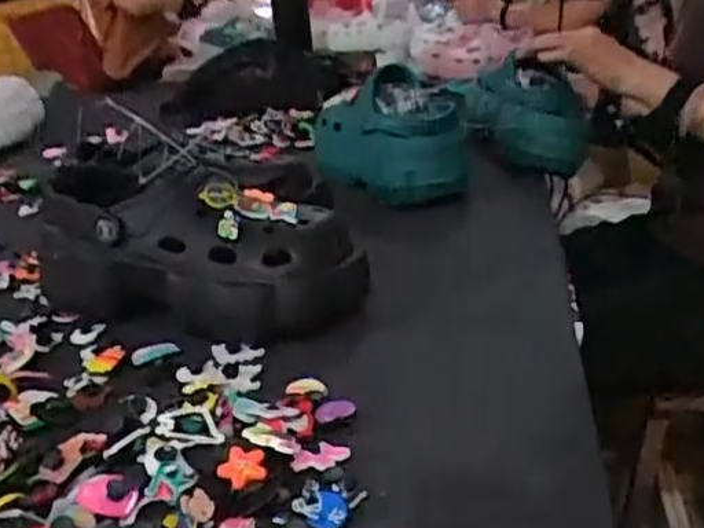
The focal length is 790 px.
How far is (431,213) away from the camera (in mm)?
856

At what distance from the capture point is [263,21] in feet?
9.144

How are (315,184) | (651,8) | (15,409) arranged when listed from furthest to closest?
(651,8) > (315,184) > (15,409)

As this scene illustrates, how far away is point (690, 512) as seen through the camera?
1291 mm

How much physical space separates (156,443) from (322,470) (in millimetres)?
91

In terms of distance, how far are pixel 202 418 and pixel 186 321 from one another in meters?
0.151

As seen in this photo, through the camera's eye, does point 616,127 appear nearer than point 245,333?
No

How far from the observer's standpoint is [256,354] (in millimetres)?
552

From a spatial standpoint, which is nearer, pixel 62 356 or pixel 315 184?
pixel 62 356

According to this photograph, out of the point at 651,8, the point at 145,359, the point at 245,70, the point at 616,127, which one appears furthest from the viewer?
the point at 651,8

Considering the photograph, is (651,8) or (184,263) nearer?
(184,263)

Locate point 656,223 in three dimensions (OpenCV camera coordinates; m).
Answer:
(0.364, -0.049, 0.920)

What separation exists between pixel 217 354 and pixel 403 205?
342mm

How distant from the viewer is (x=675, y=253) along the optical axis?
0.928 meters

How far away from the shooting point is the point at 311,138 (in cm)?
115.4

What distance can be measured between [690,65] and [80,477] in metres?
0.806

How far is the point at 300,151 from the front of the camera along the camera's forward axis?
3.675 ft

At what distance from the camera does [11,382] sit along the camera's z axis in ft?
1.705

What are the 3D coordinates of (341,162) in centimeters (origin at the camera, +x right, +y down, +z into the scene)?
(-1.2, -12.3, 95.8)

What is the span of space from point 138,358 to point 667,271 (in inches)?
25.87

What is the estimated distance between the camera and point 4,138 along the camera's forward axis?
121.7cm

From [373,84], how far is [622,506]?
723 millimetres

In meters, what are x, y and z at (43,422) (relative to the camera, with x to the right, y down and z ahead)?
(-0.184, 0.095, 0.480)
